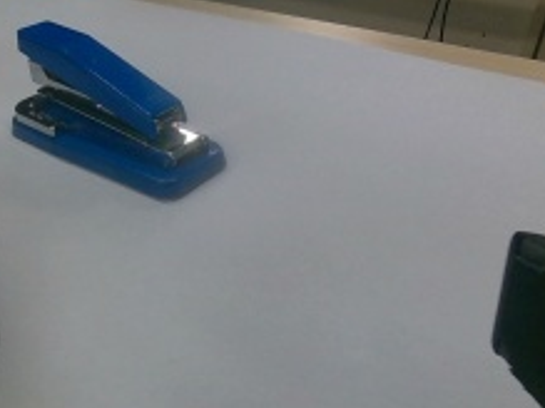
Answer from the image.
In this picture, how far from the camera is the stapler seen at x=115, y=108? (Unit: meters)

Somewhere near 0.267 m.

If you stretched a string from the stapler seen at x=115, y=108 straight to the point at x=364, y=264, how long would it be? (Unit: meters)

Roughly 0.143 m.

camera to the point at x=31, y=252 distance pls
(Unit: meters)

Roughly 0.224 m.

